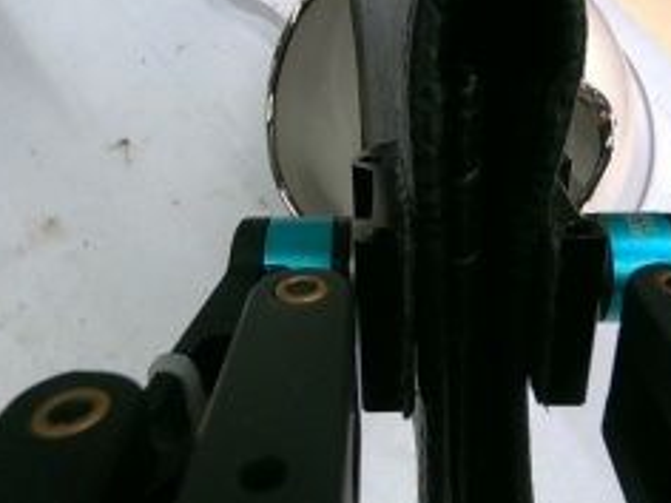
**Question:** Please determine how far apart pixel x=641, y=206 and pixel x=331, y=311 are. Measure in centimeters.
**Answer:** around 25.6 centimeters

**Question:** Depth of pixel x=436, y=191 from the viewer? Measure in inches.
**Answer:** around 3.2 inches

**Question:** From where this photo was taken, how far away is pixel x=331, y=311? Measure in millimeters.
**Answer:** around 73 millimeters

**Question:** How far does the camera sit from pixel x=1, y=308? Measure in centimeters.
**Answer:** around 30.1 centimeters

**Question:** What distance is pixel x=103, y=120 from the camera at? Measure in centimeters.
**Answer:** around 31.7 centimeters

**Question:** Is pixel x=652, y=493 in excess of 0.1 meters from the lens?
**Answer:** no

